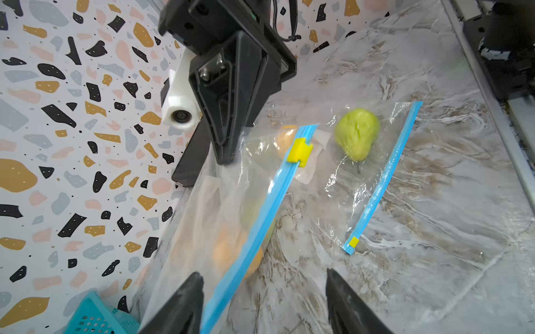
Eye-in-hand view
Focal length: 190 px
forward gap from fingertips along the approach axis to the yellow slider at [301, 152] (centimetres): 3.8
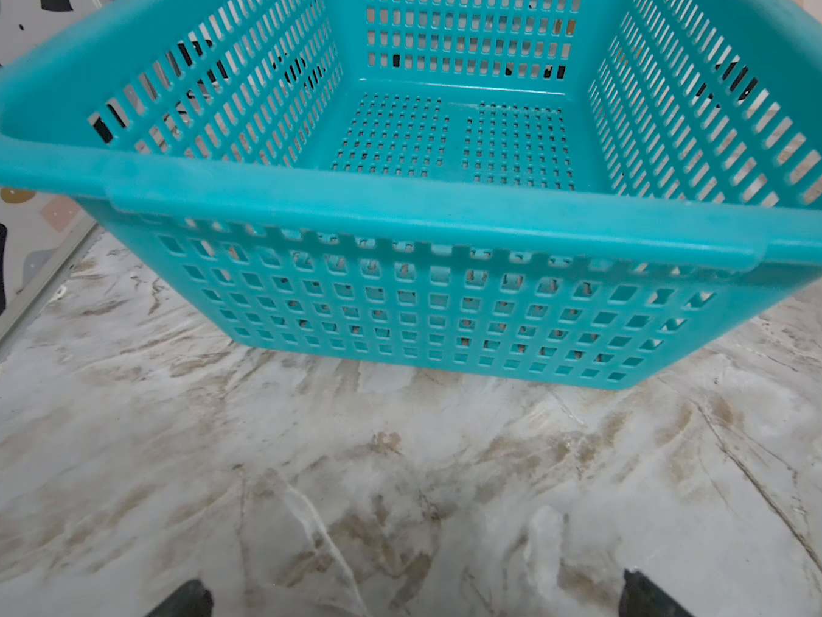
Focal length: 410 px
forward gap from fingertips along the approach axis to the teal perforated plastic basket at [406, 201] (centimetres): 2.7
